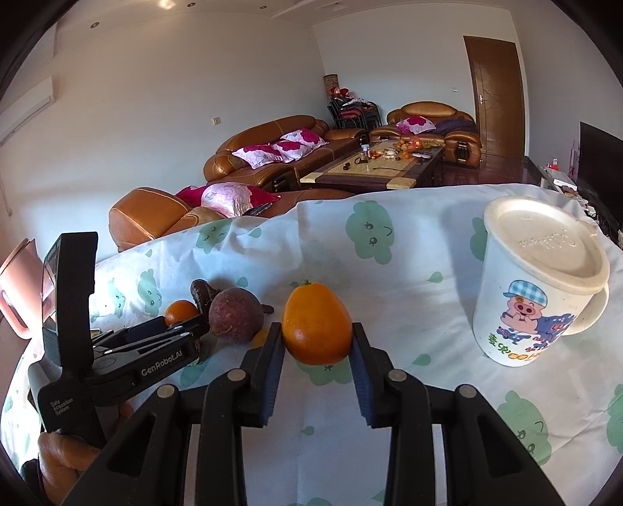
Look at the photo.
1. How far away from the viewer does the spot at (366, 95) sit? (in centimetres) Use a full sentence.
The spot at (366, 95) has a depth from the camera of 327.1 cm.
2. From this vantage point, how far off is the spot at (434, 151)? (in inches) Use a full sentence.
The spot at (434, 151) is at a depth of 64.7 in.
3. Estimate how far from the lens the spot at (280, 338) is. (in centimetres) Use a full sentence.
The spot at (280, 338) has a depth from the camera of 10.4 cm.
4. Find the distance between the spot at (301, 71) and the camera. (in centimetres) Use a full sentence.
The distance between the lens and the spot at (301, 71) is 292.9 cm.
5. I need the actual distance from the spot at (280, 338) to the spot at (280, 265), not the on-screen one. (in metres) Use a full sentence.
The Euclidean distance from the spot at (280, 338) to the spot at (280, 265) measures 0.126 m.
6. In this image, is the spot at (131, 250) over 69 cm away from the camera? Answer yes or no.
no
